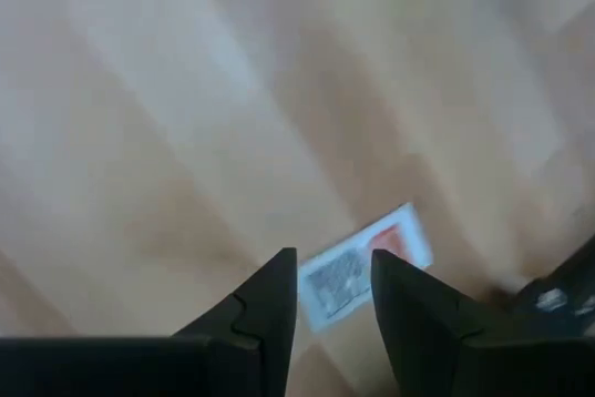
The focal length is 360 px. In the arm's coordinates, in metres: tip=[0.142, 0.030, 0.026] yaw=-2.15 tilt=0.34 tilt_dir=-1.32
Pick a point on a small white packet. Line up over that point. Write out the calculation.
Small white packet: pixel (334, 275)
Going straight down, the gripper lands at: (298, 229)
Error right in the picture ≈ 0.016 m
Error up in the picture ≈ -0.022 m
Picture right, in the arm's axes = (cos(yaw), sin(yaw)) = (cos(-2.15), sin(-2.15)) = (-0.547, -0.837)
Picture up, in the arm's axes = (-sin(yaw), cos(yaw)) = (0.837, -0.547)
Move = error right · picture right + error up · picture up = 0.016 · (-0.547, -0.837) + (-0.022) · (0.837, -0.547) = (-0.027, -0.001) m
Goal = tip + move = (0.142, 0.030) + (-0.027, -0.001) = (0.115, 0.029) m
Distance to move = √((-0.027)² + (-0.001)²) = 0.027 m
Lined up before the move (within 0.02 m)? 0.027 ≥ 0.02, so no
